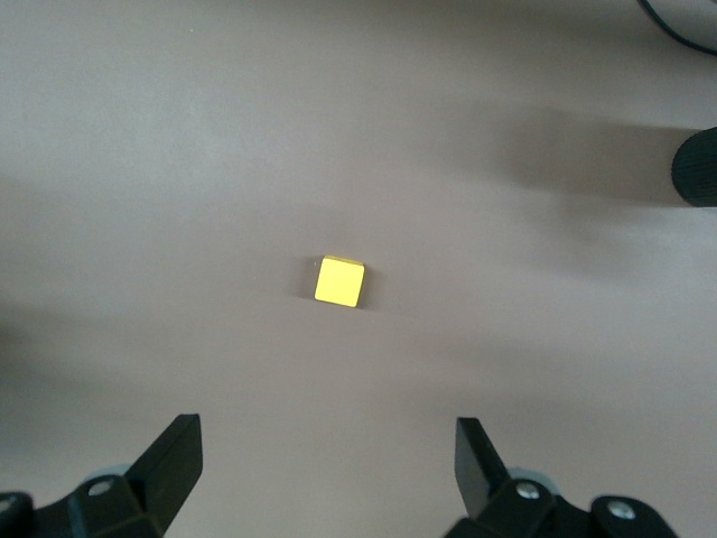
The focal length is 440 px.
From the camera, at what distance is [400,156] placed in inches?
21.27

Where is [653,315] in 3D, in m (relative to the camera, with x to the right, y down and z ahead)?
(0.384, 0.059, 0.564)

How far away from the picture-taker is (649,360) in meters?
0.571

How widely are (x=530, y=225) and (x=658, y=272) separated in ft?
0.593

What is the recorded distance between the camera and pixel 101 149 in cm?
53.8

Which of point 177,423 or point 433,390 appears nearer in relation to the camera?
point 177,423

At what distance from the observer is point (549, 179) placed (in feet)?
1.784

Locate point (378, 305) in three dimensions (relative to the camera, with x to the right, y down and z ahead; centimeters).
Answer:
(2.2, 4.5, 56.2)

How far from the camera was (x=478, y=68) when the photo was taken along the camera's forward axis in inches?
20.79

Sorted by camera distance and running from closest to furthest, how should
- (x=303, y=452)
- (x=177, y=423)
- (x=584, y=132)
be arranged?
(x=177, y=423)
(x=584, y=132)
(x=303, y=452)

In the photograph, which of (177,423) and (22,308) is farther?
(22,308)

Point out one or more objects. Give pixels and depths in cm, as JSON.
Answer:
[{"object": "yellow block", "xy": [340, 281], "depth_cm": 51.2}]

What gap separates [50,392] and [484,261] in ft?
1.967

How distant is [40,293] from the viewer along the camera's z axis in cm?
55.9

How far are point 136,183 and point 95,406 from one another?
0.303 m

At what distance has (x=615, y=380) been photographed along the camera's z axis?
57.4 cm

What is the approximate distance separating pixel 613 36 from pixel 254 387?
2.071ft

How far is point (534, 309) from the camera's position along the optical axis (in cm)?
56.3
